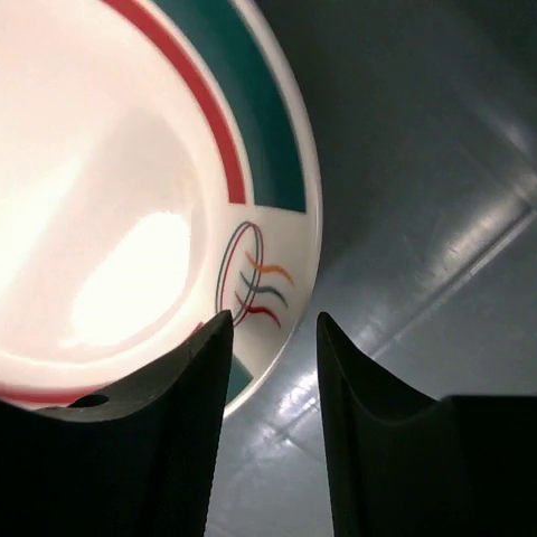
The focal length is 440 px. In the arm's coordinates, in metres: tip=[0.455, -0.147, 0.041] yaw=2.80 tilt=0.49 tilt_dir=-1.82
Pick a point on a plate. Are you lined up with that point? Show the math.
Plate: at (122, 184)
Where the gripper would land: (273, 321)
Gap right in the picture ≈ -0.052 m
Gap up in the picture ≈ 0.043 m
Picture right, in the arm's axes = (cos(yaw), sin(yaw)) = (cos(2.80), sin(2.80)) = (-0.942, 0.335)
Picture up, in the arm's axes = (-sin(yaw), cos(yaw)) = (-0.335, -0.942)
Move = gap right · picture right + gap up · picture up = -0.052 · (-0.942, 0.335) + 0.043 · (-0.335, -0.942) = (0.035, -0.058) m
Goal = tip + move = (0.455, -0.147) + (0.035, -0.058) = (0.490, -0.205) m
Distance to move = √(0.035² + (-0.058)²) = 0.068 m
Lined up (within 0.02 m)? 0.068 ≥ 0.02, so no
